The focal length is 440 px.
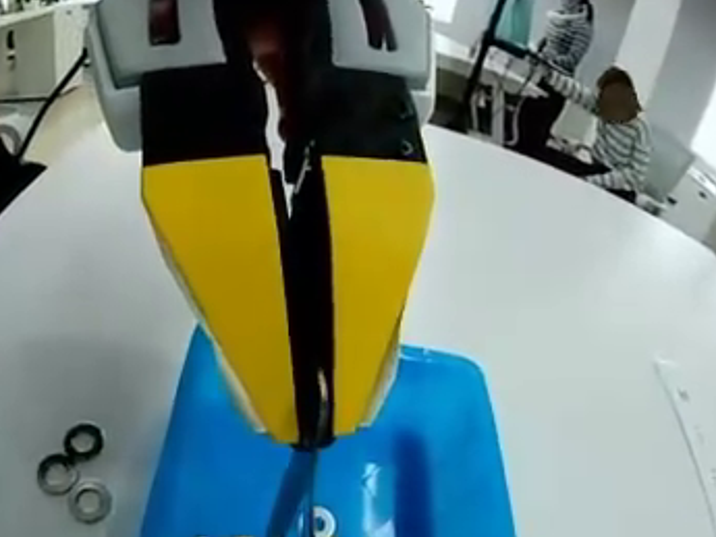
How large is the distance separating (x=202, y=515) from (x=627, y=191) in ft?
6.990

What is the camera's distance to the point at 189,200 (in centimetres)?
6.3

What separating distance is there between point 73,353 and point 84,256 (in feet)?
0.284

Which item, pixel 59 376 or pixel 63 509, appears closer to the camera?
pixel 63 509

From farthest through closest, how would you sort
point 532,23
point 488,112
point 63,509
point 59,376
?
1. point 488,112
2. point 532,23
3. point 59,376
4. point 63,509

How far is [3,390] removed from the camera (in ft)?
0.518

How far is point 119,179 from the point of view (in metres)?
0.334

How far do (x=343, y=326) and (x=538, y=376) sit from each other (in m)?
0.246

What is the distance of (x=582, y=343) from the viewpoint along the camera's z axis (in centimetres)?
31.8

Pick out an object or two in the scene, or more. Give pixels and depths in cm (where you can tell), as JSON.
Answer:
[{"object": "blue container", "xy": [455, 461], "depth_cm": 17.0}, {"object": "thin tweezers", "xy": [293, 496]}]

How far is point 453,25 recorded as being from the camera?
11.705 ft

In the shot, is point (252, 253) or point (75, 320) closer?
point (252, 253)

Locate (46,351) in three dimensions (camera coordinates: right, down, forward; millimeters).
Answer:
(-162, 38, 184)

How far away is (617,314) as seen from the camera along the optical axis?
375mm

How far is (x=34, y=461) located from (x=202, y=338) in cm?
9.8

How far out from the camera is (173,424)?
0.419 feet

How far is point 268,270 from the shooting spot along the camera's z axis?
6.4 centimetres

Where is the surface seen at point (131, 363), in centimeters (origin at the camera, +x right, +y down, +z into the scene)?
(-11.4, 4.6, 19.6)
